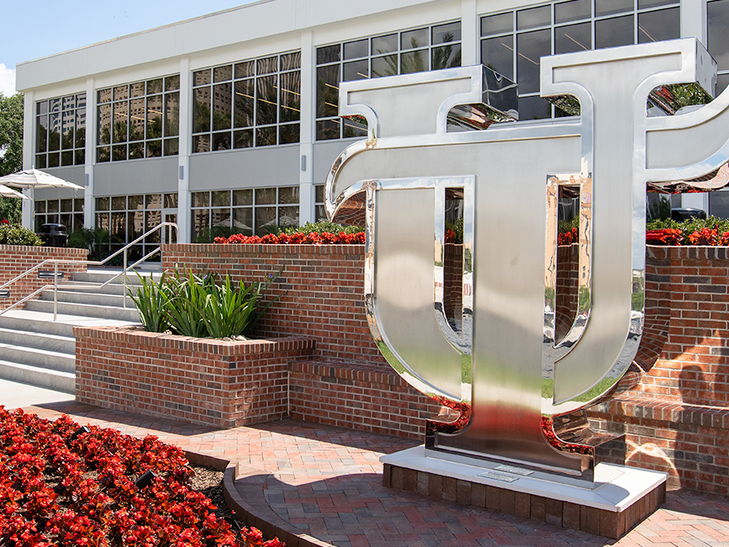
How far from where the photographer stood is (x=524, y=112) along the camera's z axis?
18.6 meters

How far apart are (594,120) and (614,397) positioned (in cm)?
190

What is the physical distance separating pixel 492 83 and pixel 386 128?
2.71 feet

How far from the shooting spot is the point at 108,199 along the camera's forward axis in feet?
93.2

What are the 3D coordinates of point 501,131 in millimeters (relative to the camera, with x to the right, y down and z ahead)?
(913, -946, 5017)

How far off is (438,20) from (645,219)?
17.0 m

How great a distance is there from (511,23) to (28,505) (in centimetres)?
1709

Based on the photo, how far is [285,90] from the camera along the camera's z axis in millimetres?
23464

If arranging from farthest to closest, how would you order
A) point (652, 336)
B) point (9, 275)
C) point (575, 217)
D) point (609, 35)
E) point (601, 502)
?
point (609, 35), point (9, 275), point (575, 217), point (652, 336), point (601, 502)

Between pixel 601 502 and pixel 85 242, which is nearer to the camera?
pixel 601 502

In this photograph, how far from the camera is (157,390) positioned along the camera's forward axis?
7.94 m

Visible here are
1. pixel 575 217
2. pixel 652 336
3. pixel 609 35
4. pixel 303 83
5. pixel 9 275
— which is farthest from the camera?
pixel 303 83

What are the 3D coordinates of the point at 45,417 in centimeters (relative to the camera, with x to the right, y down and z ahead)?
(-325, 147, 765)

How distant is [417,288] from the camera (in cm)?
535

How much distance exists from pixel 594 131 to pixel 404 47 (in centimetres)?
1711

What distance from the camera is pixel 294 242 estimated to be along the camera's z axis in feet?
27.9

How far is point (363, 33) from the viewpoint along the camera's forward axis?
71.2ft

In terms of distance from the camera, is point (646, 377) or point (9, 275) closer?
point (646, 377)

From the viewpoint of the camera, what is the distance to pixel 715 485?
211 inches

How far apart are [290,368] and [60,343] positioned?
483 cm

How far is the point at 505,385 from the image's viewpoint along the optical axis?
502 centimetres

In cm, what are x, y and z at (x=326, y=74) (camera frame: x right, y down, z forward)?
(-114, -596, 2259)
